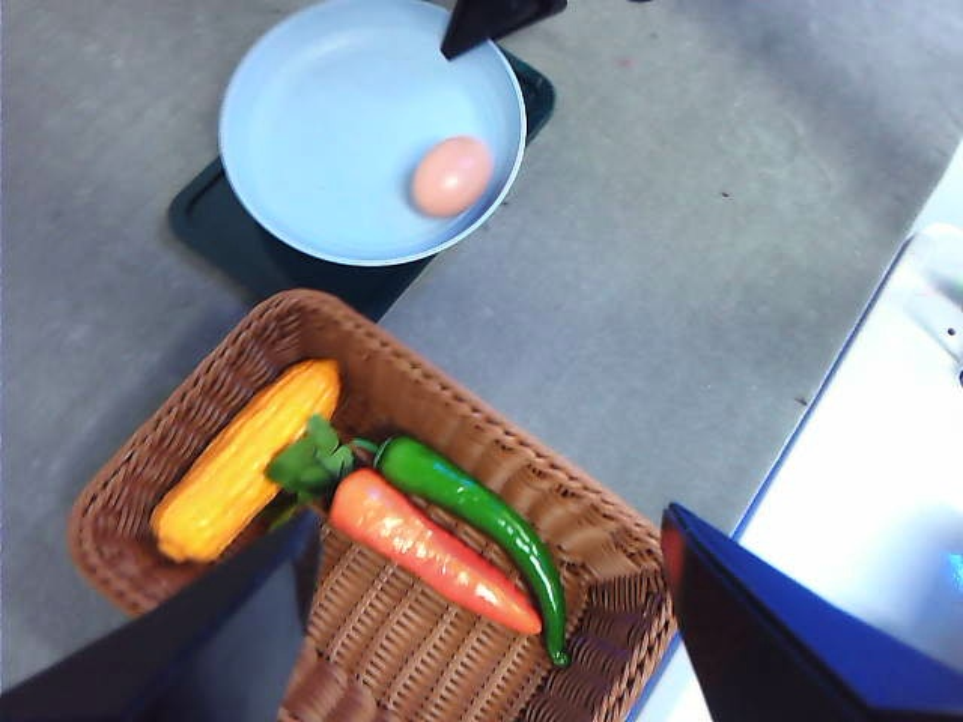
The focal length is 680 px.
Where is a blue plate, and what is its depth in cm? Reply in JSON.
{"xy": [346, 94], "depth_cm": 52.0}
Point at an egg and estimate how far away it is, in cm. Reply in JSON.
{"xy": [453, 173], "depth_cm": 47.7}
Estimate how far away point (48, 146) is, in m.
0.498
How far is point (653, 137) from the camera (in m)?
0.532
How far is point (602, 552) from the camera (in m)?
0.397
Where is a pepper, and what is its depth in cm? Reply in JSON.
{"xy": [410, 465], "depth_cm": 39.6}
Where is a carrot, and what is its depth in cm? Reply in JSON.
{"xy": [372, 512], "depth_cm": 38.2}
